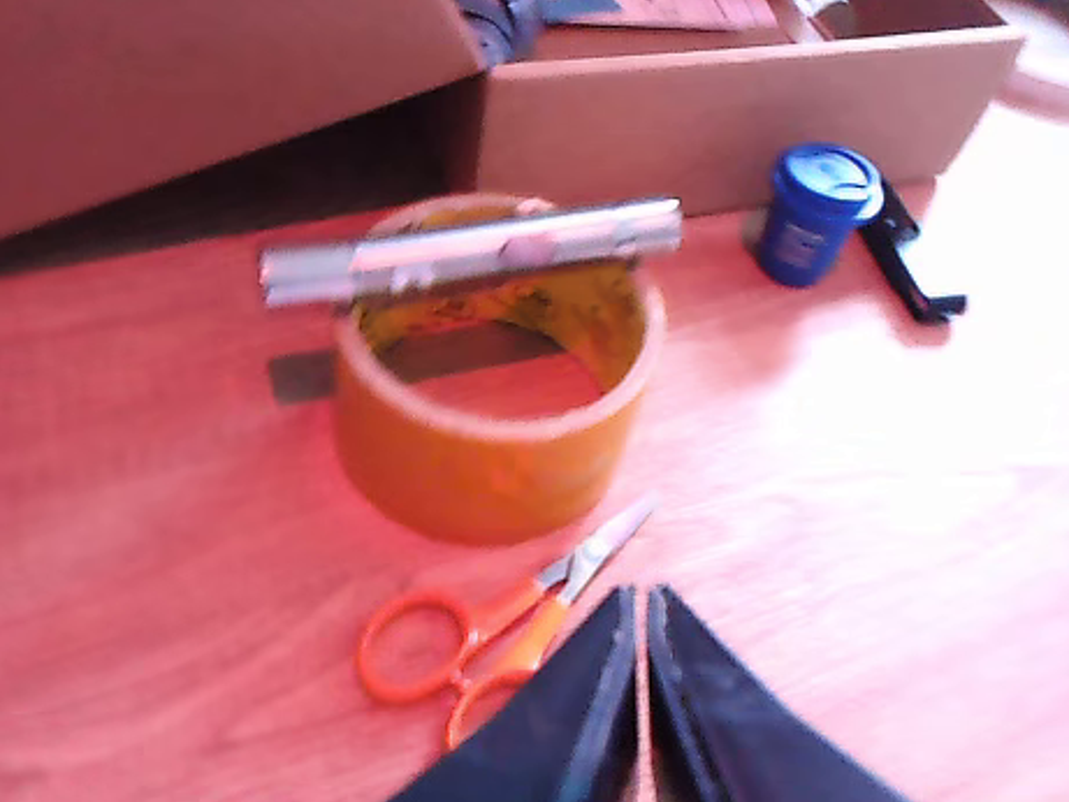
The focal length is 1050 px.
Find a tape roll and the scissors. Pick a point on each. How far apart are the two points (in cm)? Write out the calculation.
Tape roll: at (462, 476), depth ≈ 25.5 cm
Scissors: at (483, 622), depth ≈ 26.2 cm
Offset across the image ≈ 3.7 cm
Depth offset = 26.2 − 25.5 = 0.7 cm
Total distance = √(offset across the image² + depth offset²) = √(3.7² + 0.7²) = 3.8 cm
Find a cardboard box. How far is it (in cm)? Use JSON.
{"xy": [617, 112], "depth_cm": 32.4}
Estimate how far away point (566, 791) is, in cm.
8.4
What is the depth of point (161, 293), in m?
0.313
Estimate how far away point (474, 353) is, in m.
0.321
